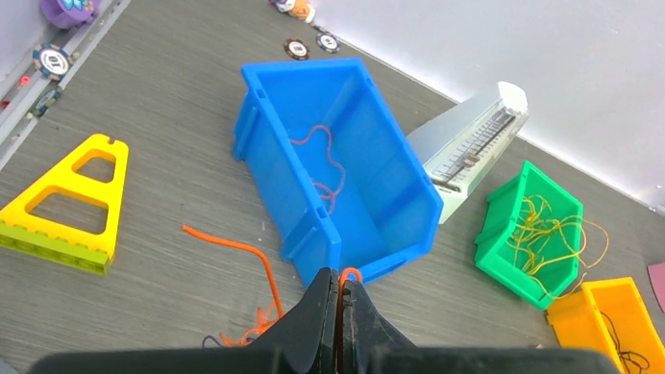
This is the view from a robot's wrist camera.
In the real world, how wide is the blue bin at pixel (375,233)?
=> 173 mm
Distance of the yellow bin at pixel (599,319) relative to the yellow triangle at pixel (21,231)?
=> 641 mm
Give the true size of the blue bin at pixel (375,233) along its longest axis.
=> 248 mm
Which is nearer in depth, the yellow bin at pixel (599,319) or the yellow triangle at pixel (21,231)?
=> the yellow triangle
